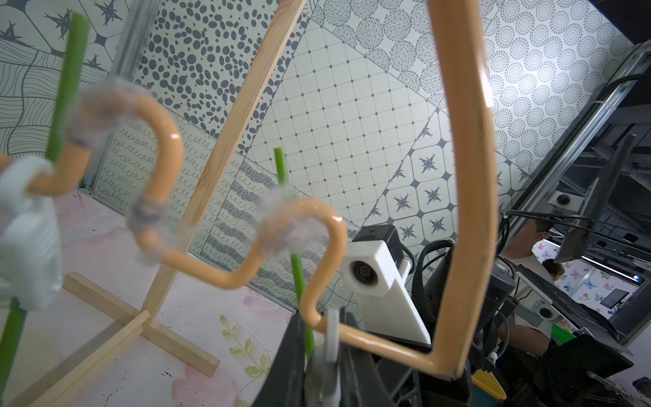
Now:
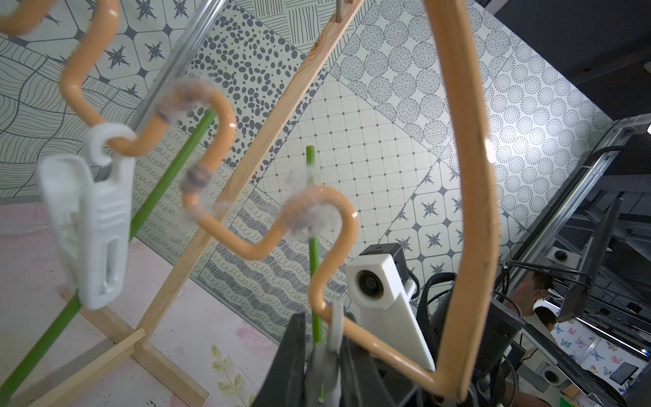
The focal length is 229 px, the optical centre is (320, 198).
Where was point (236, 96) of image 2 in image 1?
[210, 57]
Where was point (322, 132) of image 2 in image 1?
[310, 91]
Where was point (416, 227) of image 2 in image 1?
[414, 184]
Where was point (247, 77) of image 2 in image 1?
[220, 34]
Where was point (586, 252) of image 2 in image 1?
[589, 194]
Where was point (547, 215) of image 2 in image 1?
[552, 159]
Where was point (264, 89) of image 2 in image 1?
[241, 45]
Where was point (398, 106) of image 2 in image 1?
[391, 52]
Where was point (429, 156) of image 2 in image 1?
[426, 106]
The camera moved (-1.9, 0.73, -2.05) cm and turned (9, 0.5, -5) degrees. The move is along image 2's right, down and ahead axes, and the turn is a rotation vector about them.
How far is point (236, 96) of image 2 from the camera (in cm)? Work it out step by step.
In image 1: (210, 57)
Lens distortion: small, but non-square pixels can throw off triangulation
Depth ~ 61.0 cm
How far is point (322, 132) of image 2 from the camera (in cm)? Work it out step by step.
In image 1: (310, 91)
Lens distortion: small, but non-square pixels can throw off triangulation
Depth ~ 60.3 cm
